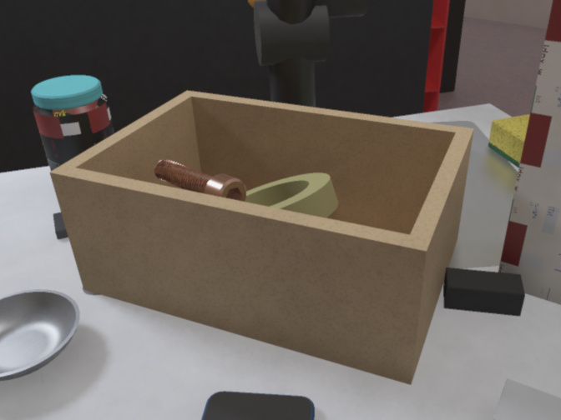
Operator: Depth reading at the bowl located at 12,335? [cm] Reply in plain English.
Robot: As far as I can tell, the bowl located at 12,335 is 46.7cm from the camera.
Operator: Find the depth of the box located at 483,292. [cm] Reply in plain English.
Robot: Seen from the camera, the box located at 483,292 lies at a depth of 45.5cm.
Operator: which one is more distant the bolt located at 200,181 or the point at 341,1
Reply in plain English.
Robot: Of the bolt located at 200,181 and the point at 341,1, the one farther from the camera is the point at 341,1.
